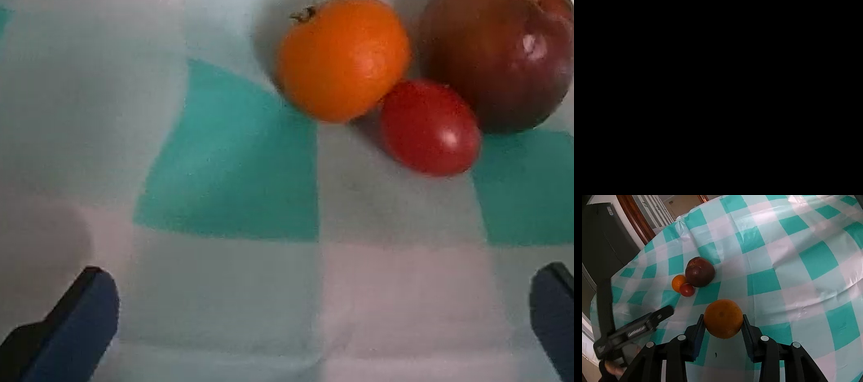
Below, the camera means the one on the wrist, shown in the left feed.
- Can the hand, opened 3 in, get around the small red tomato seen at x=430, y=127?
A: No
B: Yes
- B: Yes
